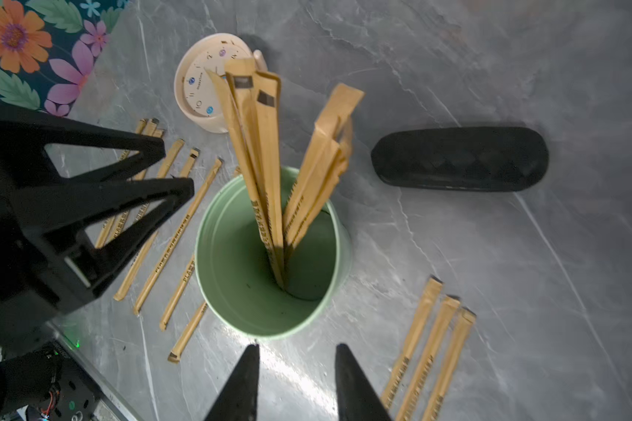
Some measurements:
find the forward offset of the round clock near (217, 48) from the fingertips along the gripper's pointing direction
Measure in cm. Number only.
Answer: 35.8
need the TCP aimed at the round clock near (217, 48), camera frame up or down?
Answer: up
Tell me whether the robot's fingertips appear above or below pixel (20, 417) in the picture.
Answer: above
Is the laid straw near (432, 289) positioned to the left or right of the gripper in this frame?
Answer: right
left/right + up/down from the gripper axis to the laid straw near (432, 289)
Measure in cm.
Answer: right: 15.2 / down: 9.8
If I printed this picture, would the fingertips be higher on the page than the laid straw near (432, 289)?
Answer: no
